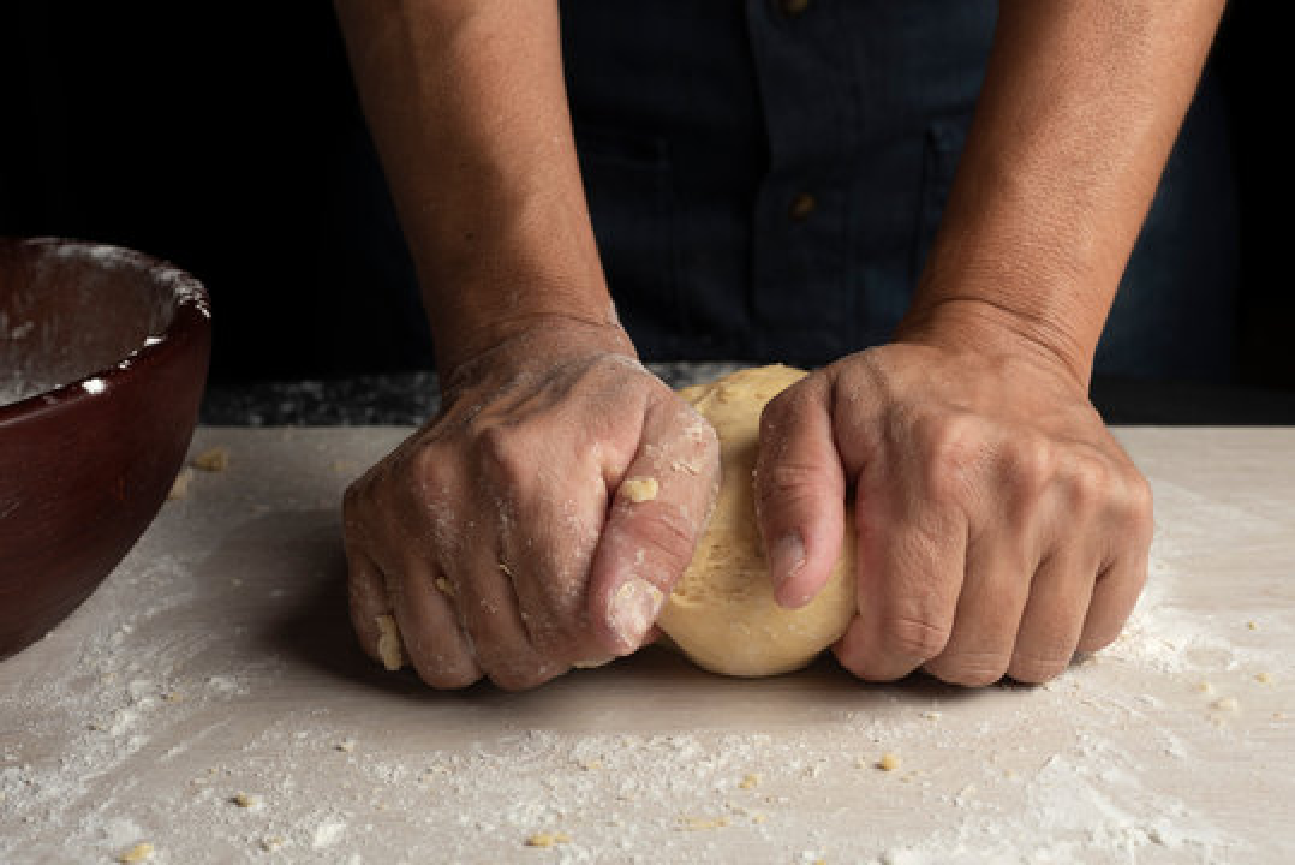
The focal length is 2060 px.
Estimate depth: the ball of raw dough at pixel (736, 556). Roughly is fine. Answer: 592 mm
